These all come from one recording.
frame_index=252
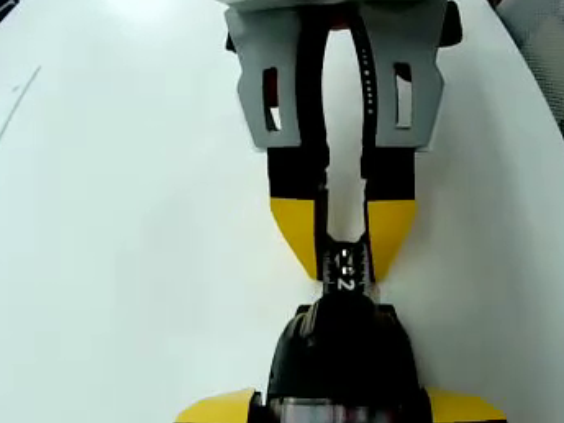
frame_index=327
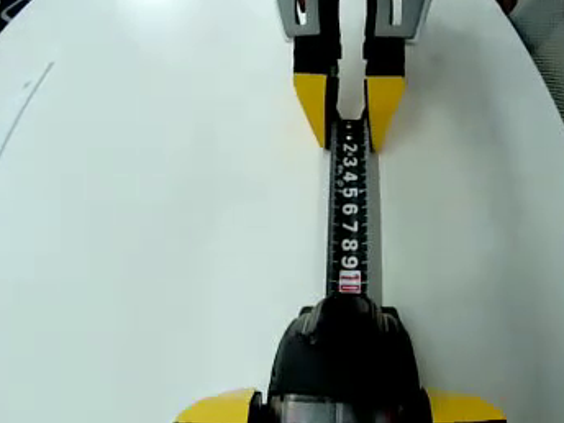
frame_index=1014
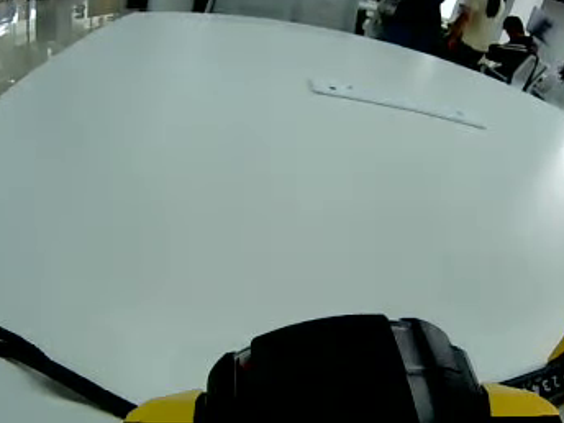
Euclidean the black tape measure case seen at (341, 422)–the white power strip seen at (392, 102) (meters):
0.434
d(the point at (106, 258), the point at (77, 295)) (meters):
0.030
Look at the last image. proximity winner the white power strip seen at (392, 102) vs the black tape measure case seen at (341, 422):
black tape measure case
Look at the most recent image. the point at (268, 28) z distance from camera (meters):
0.695
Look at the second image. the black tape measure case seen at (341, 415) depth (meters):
0.076
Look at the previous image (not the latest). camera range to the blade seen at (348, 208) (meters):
0.186
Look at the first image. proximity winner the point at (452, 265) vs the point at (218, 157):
point at (452, 265)
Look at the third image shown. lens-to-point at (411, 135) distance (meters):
0.362
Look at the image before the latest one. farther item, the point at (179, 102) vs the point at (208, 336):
point at (179, 102)
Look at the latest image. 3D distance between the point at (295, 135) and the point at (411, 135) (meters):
0.136
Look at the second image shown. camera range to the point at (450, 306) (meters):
0.153
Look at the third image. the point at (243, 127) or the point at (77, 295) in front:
point at (77, 295)
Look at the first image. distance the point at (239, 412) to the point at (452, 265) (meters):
0.129
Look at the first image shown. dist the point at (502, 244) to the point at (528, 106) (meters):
0.114
